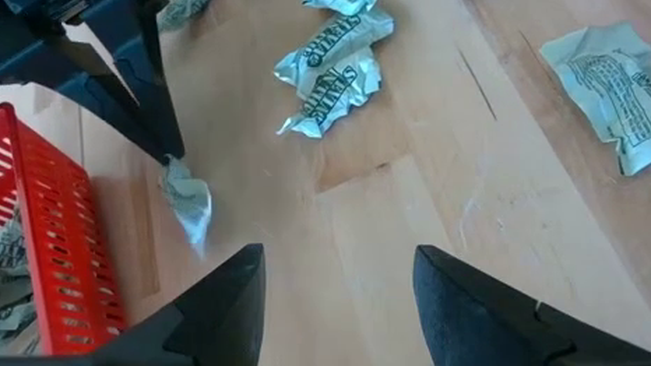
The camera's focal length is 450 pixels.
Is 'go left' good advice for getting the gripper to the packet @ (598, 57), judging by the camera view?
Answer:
no
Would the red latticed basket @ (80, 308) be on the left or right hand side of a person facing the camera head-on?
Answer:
right
